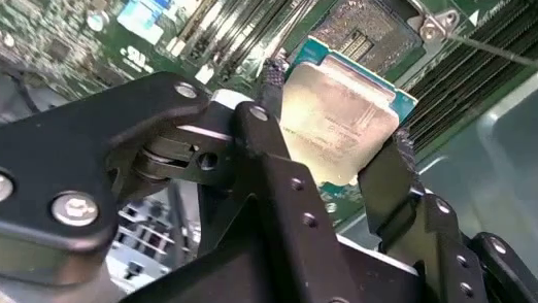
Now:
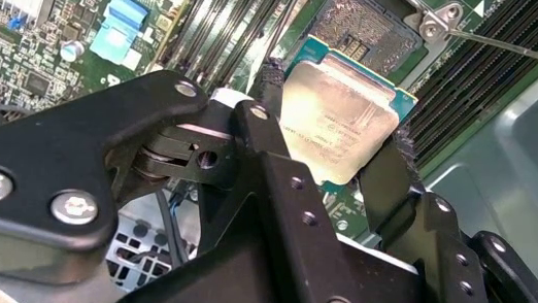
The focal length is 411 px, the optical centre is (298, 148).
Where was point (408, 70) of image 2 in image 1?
[406, 67]
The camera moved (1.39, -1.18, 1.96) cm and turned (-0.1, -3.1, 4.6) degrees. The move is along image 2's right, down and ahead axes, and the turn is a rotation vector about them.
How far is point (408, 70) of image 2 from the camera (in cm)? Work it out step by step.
Match in image 1: (406, 67)
Lens distortion: small
Corrected for the turn = (406, 67) rotated by (0.1, 3.1, -4.6) degrees = (423, 56)
Parallax in x = 423 − 408 = 15 px
Pixels from centre = 423 − 298 = 125 px
Depth = (focal length × move right − pixels from centre × move ahead) / parallax = (411 × 1.39 − 125 × 1.96) / 15 = (571.29 − 245) / 15 = 326.29 / 15 = 21.8 cm
